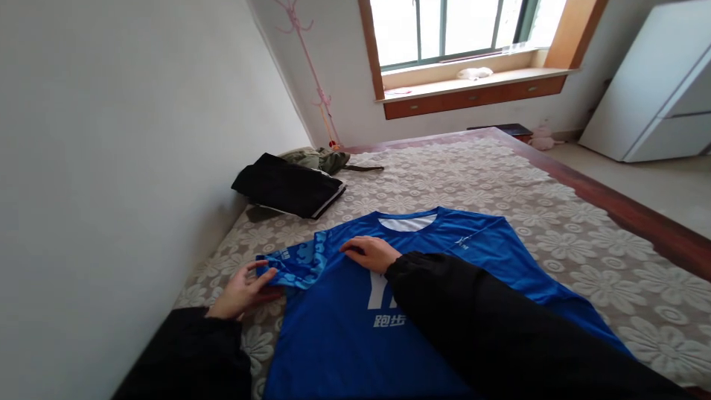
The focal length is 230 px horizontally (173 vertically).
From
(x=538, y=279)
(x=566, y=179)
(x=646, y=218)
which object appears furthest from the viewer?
(x=566, y=179)

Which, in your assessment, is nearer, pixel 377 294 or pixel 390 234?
pixel 377 294

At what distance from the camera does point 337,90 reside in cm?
164.0

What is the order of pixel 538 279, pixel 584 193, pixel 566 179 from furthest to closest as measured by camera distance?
pixel 566 179 → pixel 584 193 → pixel 538 279

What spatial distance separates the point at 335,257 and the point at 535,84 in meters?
2.451

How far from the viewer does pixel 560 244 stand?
46.0 cm

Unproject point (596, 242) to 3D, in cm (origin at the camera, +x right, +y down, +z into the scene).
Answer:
(47.8, 11.2, 45.1)

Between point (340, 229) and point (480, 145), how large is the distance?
697mm

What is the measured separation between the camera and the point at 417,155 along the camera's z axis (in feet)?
2.866

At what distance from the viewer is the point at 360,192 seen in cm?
73.3

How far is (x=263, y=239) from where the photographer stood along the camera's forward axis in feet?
2.100

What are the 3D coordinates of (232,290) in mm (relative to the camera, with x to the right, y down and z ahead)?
(-209, 204, 419)

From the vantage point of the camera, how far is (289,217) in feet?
2.280

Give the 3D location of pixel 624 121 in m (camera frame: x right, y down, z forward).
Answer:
(1.992, -0.771, 1.604)

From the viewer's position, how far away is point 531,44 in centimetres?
187.8

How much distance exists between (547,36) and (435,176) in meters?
2.526

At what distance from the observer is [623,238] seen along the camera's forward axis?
0.450m

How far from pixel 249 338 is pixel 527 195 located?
2.399 feet

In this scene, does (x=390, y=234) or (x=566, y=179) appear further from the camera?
(x=566, y=179)

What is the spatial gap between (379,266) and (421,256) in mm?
81

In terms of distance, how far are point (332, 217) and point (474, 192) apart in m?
0.410

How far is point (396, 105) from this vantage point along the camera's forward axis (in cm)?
189.1

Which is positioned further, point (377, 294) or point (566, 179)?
point (566, 179)
